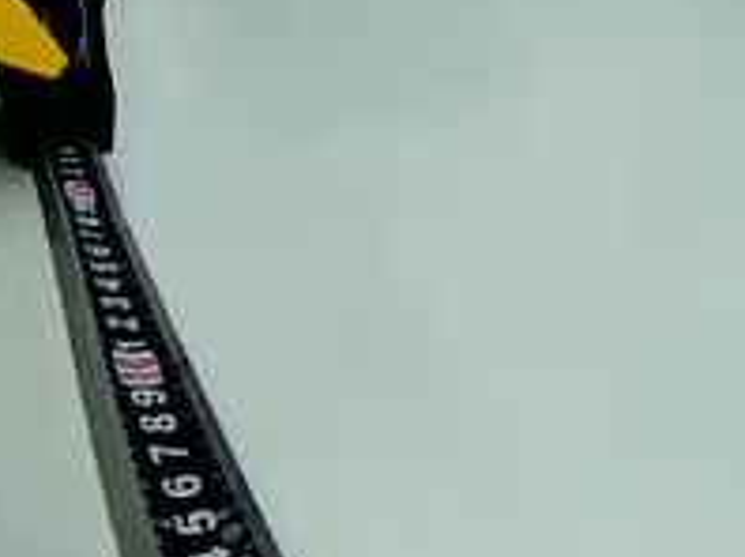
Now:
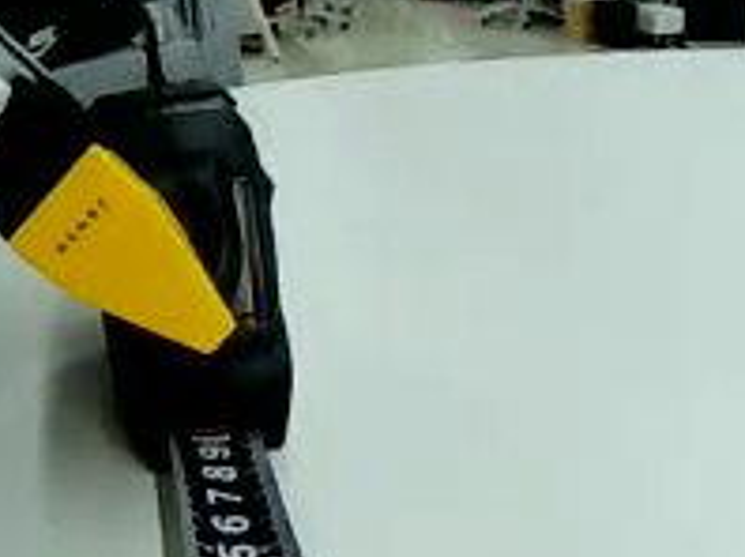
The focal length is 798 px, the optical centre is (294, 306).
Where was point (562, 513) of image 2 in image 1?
[283, 177]
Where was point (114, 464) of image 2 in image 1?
[1, 175]
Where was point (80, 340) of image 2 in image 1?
out of view
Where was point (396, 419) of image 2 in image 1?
[185, 140]
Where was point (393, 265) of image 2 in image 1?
[199, 64]
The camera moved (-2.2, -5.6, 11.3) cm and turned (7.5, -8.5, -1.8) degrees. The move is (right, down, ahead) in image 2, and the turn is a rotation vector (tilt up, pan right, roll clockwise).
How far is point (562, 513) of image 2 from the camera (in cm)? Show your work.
Match in image 1: (283, 177)
Lens distortion: too large to triangulate
Depth by eye ≈ 17.2 cm
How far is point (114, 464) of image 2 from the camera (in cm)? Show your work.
Match in image 1: (1, 175)
Lens distortion: too large to triangulate
Depth by eye ≈ 20.2 cm
